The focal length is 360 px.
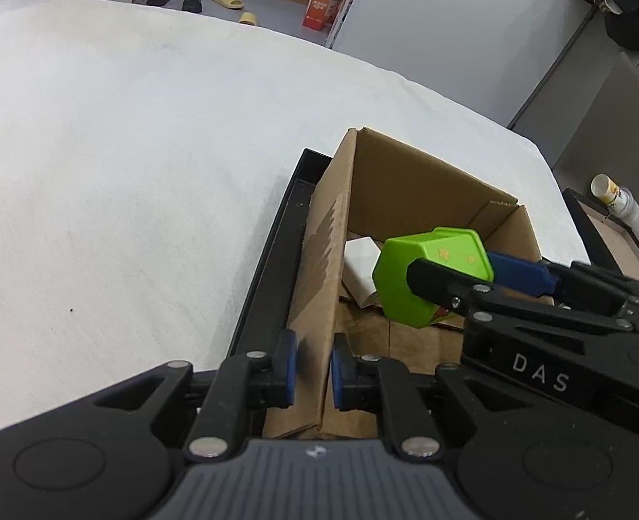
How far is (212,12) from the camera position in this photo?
63.07 inches

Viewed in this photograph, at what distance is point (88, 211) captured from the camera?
241 mm

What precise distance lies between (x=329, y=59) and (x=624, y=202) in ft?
2.62

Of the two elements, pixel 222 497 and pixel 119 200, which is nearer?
pixel 222 497

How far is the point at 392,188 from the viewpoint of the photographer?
266 mm

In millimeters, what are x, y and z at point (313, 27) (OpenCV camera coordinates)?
(-33, -1377, 1836)

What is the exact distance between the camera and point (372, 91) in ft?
1.73

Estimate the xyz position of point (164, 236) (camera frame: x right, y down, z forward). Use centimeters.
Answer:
(-11.5, -1.7, 25.3)

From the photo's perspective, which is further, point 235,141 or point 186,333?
point 235,141

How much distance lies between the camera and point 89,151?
0.896 feet

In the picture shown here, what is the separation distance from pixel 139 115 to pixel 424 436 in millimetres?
380

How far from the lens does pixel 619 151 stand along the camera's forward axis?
0.67 m

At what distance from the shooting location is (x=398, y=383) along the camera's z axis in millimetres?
86

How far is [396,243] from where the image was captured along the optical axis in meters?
0.18

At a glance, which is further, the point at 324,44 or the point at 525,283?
the point at 324,44

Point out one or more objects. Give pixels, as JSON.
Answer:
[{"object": "brown cardboard box", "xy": [319, 280]}]

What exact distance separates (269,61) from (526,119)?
4.844ft

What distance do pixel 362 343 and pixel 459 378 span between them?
162 mm
